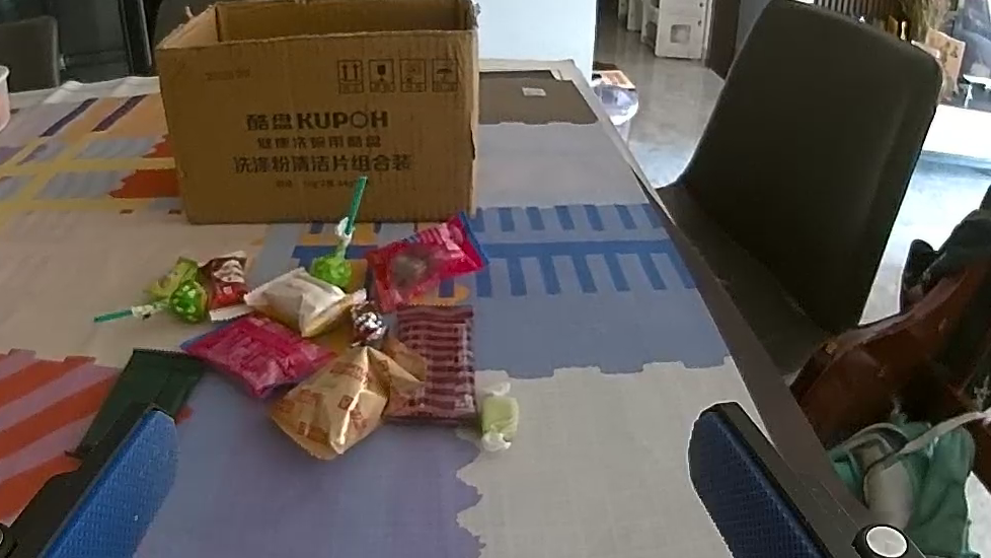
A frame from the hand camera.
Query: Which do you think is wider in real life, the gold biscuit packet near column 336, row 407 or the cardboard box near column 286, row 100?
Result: The cardboard box.
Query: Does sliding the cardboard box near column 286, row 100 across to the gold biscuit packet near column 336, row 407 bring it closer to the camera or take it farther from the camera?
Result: Closer.
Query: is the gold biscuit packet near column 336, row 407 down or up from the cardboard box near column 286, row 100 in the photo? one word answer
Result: Down.
